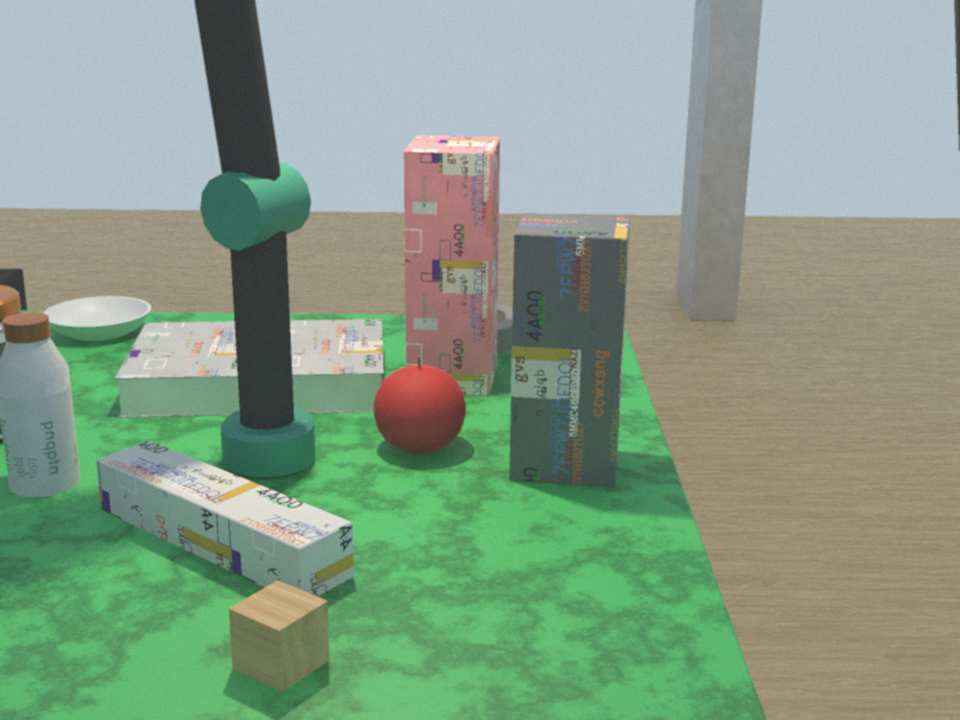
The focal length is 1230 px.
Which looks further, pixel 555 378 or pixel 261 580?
pixel 555 378

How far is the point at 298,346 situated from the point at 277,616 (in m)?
0.45

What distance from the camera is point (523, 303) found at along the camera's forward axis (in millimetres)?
849

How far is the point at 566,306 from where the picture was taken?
84.6 centimetres

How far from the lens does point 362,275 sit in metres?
4.43

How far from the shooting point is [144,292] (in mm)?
4201

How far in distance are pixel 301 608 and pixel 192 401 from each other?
0.39 meters

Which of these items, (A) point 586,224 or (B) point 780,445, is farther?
(B) point 780,445

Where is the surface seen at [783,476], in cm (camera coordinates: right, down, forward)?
(70.1, 26.9, 283.7)

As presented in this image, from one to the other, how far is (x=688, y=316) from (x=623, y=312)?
3.20m

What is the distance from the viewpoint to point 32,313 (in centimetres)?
85.4

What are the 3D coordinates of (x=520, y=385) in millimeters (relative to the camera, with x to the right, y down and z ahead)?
(29, 18, 869)

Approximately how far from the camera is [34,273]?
4415mm

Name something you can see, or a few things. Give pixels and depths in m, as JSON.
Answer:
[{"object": "book", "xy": [207, 368], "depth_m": 1.013}]

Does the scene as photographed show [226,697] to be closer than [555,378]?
Yes

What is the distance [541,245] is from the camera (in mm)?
834

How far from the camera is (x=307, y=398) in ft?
3.32

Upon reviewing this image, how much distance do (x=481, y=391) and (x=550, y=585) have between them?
32.5cm
